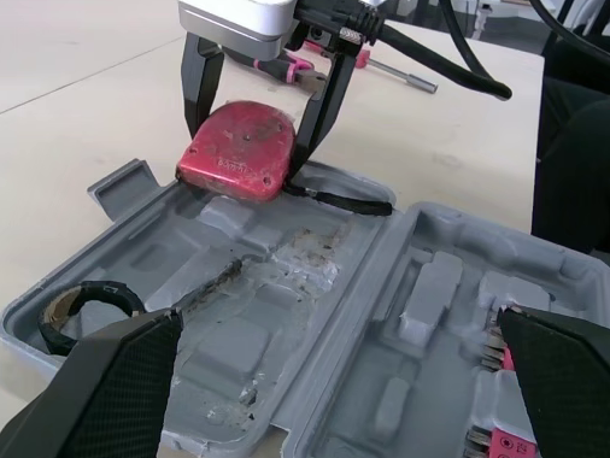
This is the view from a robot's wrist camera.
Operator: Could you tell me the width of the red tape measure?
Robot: About 0.055 m
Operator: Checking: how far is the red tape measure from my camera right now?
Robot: About 0.264 m
